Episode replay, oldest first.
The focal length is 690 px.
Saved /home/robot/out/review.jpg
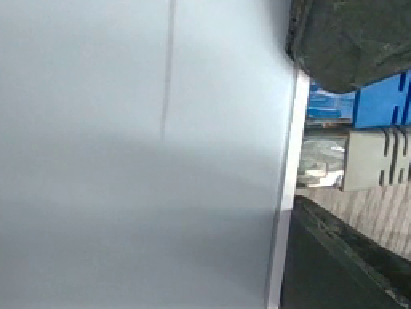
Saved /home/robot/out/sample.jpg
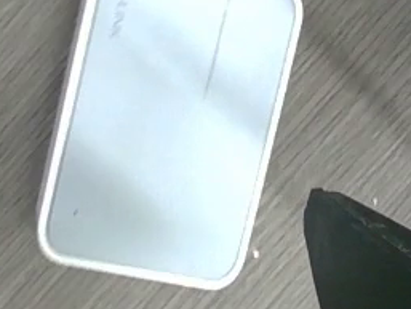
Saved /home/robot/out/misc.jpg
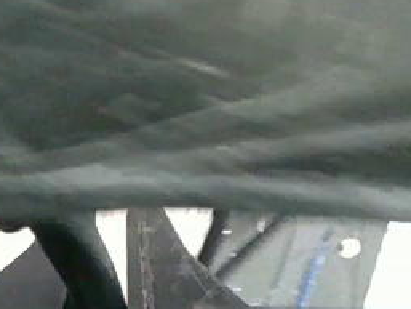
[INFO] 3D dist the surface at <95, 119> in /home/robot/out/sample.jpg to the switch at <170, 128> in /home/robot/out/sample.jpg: 0.024 m.
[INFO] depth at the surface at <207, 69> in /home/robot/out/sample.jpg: 0.220 m.
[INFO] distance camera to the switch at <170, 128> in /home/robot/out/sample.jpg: 0.220 m.
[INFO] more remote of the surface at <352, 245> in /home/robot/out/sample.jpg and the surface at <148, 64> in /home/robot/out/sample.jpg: The surface at <148, 64> in /home/robot/out/sample.jpg.
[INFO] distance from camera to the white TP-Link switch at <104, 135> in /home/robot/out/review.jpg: 0.123 m.
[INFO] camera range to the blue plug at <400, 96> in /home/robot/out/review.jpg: 0.138 m.
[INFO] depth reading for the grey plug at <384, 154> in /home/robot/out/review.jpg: 0.144 m.
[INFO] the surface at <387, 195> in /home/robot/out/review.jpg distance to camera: 0.167 m.
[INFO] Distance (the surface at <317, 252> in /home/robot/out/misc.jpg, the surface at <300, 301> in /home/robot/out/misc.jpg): 0.026 m.
